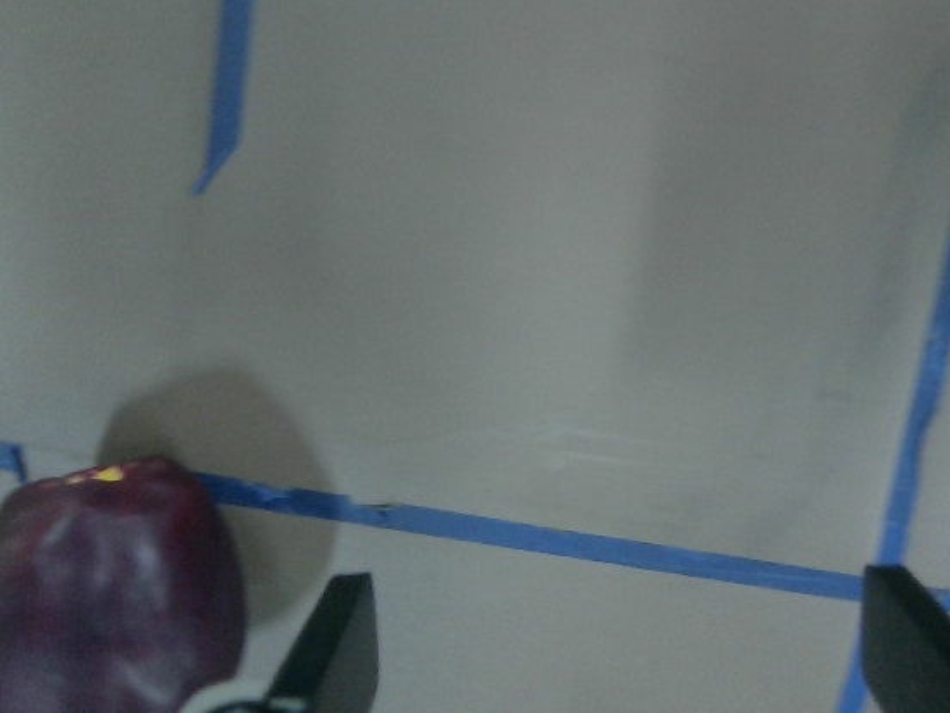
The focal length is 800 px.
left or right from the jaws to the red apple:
left
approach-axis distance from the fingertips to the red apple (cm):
6.2
